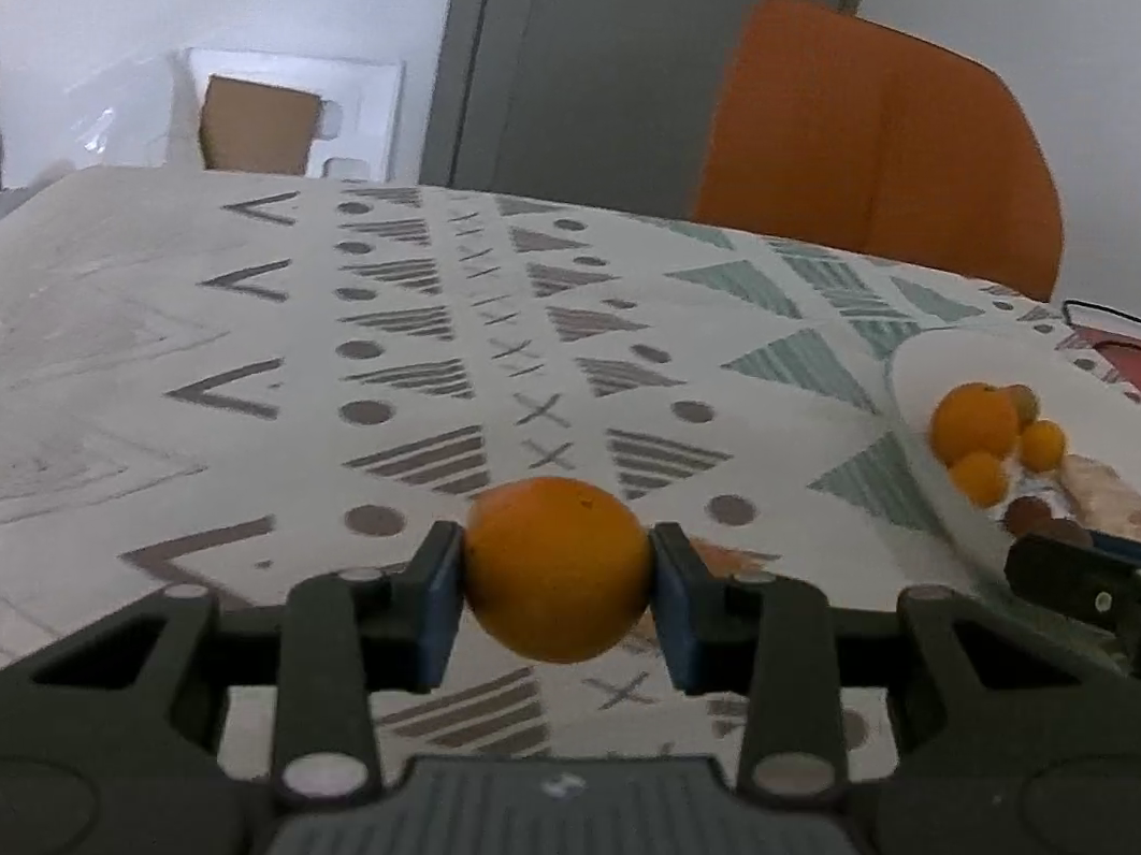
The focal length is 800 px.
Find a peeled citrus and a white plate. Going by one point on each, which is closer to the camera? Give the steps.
Peeled citrus: at (554, 558), depth ≈ 12.9 cm
White plate: at (1109, 428), depth ≈ 34.7 cm
Depths: 12.9 < 34.7
Closer to the camera: peeled citrus
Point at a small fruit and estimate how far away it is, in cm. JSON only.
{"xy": [978, 417], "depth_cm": 31.1}
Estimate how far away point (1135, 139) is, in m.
0.905
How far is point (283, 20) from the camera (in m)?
1.442
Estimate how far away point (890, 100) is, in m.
0.779
